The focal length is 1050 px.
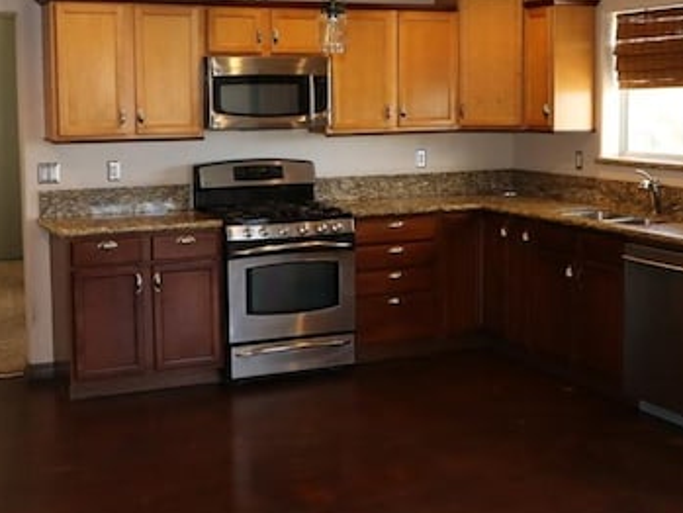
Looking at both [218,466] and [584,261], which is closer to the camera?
[218,466]

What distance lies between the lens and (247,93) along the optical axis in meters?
6.15

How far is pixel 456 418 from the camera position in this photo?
532 centimetres

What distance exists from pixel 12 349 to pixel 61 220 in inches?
49.7

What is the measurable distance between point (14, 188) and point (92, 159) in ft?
13.9

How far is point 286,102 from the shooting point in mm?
6276

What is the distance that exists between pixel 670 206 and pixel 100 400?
131 inches

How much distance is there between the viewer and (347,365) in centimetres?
626

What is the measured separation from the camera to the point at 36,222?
603cm

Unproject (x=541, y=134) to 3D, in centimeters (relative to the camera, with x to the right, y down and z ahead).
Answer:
(133, -82, 698)

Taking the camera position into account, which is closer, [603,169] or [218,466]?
[218,466]

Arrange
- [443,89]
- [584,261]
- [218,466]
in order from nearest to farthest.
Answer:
1. [218,466]
2. [584,261]
3. [443,89]

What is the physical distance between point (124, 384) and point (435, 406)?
1.71 m

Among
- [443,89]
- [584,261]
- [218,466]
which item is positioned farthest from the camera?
[443,89]

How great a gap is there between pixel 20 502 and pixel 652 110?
4084 millimetres

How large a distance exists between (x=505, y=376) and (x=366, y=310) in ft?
2.97

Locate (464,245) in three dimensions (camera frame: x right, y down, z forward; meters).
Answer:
(0.77, -0.07, 6.53)

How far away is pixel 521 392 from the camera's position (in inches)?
226

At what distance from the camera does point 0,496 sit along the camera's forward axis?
4.38m

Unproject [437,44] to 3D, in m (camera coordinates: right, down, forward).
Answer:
(0.61, -1.36, 6.65)

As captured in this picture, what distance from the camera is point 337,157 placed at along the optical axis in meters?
6.83

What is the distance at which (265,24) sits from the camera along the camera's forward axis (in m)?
6.11

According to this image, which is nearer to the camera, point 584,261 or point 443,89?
point 584,261
